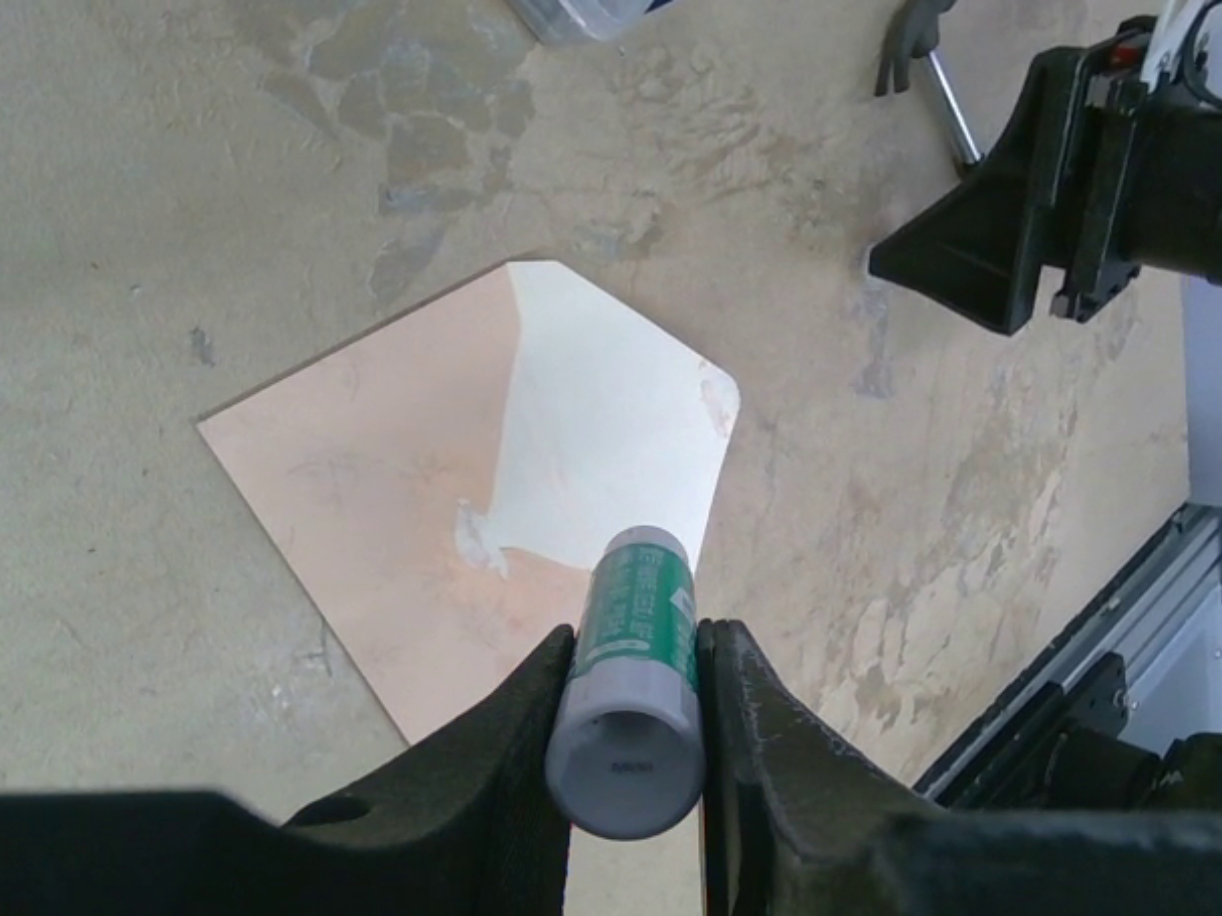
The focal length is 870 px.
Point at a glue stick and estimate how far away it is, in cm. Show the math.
Location: (625, 755)
Endpoints: (568, 683), (697, 683)
Apparent span = 697 - 568 = 129 px
Physical span ≈ 1.6 cm
Depth = focal length × physical span / apparent span = 870 × 1.6 / 129 = 10.8 cm
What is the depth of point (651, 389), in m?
0.343
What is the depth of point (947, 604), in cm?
51.3
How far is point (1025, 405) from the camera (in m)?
0.535
